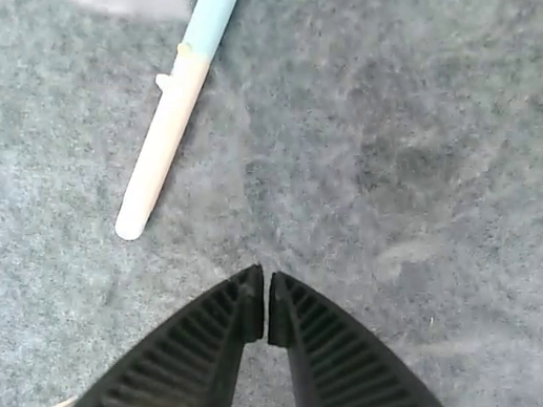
### What distance separates the light blue barrel at <216, 6> from the camera?
(A) 1340 mm
(B) 336 mm
(C) 671 mm
(D) 168 mm
(D)

### Is the surface at <23, 378> out past 300 mm from the camera?
(A) No
(B) Yes
(A)

### Check the photo: how much farther is the surface at <350, 15> than the surface at <329, 323>?
(A) 14 mm
(B) 113 mm
(C) 28 mm
(D) 57 mm
(D)

### What depth would a depth sensor at the camera report for the surface at <168, 346>?
(A) 49 mm
(B) 100 mm
(C) 24 mm
(B)

